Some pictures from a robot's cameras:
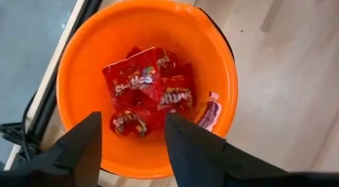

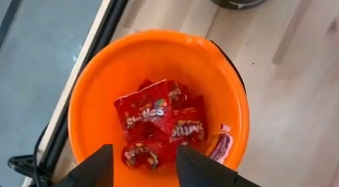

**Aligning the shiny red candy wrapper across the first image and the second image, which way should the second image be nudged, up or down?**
Up.

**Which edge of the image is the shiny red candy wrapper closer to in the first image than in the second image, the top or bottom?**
Top.

